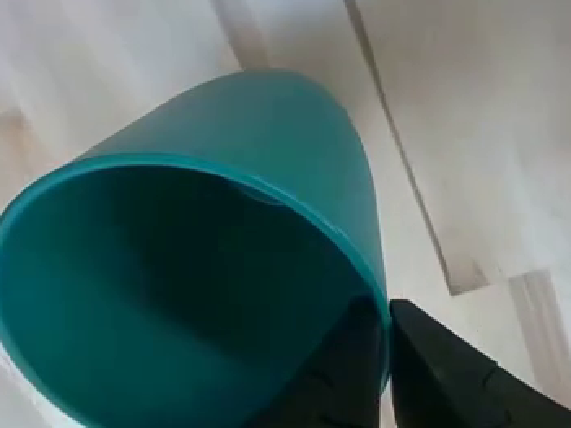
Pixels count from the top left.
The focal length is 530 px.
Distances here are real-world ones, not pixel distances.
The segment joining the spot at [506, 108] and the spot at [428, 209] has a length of 5.0 cm.
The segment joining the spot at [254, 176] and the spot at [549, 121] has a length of 15.1 cm.
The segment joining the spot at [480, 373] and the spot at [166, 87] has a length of 16.8 cm.
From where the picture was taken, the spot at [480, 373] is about 7.0 cm away.
